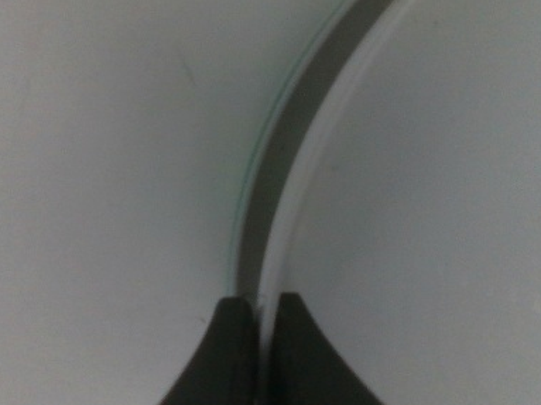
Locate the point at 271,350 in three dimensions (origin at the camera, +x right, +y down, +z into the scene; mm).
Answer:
(0, 24, 103)

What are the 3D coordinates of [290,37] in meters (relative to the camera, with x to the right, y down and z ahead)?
(0.005, -0.042, 0.163)

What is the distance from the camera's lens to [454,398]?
144 millimetres

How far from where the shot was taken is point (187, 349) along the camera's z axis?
0.18 metres

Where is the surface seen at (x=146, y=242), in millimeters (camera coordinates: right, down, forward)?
(-33, 10, 167)

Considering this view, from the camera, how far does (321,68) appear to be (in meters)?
0.16

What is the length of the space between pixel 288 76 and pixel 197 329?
0.07 meters

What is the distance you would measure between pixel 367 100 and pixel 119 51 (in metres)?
0.06

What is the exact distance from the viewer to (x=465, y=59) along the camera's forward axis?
122 millimetres

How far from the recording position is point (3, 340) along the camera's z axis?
162mm

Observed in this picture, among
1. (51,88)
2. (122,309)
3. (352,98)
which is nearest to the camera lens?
(352,98)

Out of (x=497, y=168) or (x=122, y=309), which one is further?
(x=122, y=309)

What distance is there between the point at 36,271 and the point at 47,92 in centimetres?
4.5

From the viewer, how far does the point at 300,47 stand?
16.4 centimetres

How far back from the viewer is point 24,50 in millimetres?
144

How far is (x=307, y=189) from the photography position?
12.4 cm

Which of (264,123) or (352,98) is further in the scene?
(264,123)

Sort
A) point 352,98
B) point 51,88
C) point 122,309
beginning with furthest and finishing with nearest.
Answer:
point 122,309, point 51,88, point 352,98

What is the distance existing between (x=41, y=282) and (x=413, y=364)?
0.302ft

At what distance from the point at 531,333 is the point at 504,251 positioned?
0.068 ft

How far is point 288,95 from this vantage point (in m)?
0.16

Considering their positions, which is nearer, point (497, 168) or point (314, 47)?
point (497, 168)

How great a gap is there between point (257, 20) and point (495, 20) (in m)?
0.06
